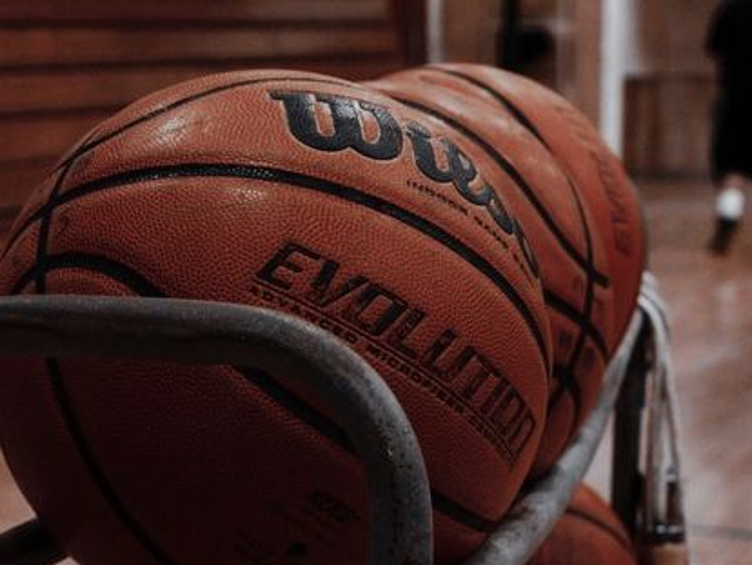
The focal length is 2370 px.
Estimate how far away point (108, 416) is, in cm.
101.7
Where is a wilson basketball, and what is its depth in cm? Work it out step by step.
Pixel: (545, 235)
Edge pixels: (425, 68), (596, 395)
Span in pixels = √((596 - 425)² + (395 - 68)²) = 369 px
Real span ≈ 19.8 cm
Depth = focal length · real span / span in pixels = 2370 · 19.8 / 369 = 127.2 cm
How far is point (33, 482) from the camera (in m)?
1.071
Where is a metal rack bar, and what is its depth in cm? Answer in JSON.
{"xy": [522, 525], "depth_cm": 112.6}
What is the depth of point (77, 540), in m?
1.072
